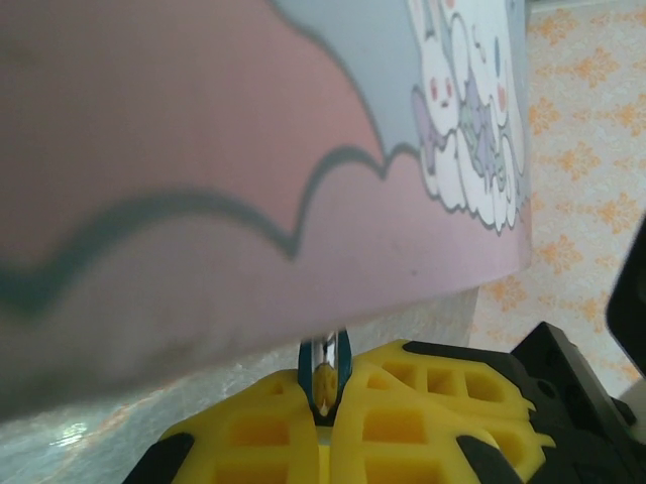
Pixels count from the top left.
From the camera's point of view, how much farther is point (635, 168) than point (389, 416) (centimetres)? No need to be exact. Just the number.
48
What depth would a depth sensor at the camera report for point (546, 151) (centimetres)? No need to be exact. Just the number.
61
How far is point (635, 168) from point (476, 403) (centimetres)? No need to be exact. Just the number.
62
Would you say point (476, 403) lies more than 6 centimetres from where the camera is? Answer yes or no.
yes
What's the distance to point (607, 440) from the camera position (centimetres)? No need to be exact. Just the number.
11
Work out how far point (389, 416) is from point (546, 151). (Unit: centimetres) No need to be exact. Just the number.
66
Checking: how far is point (465, 428) from my camera right now (centimetres)? No need to be exact. Just the number.
7
Estimate the camera's range to point (604, 426). (Unit: centimetres) No need to be exact. Just the number.
11
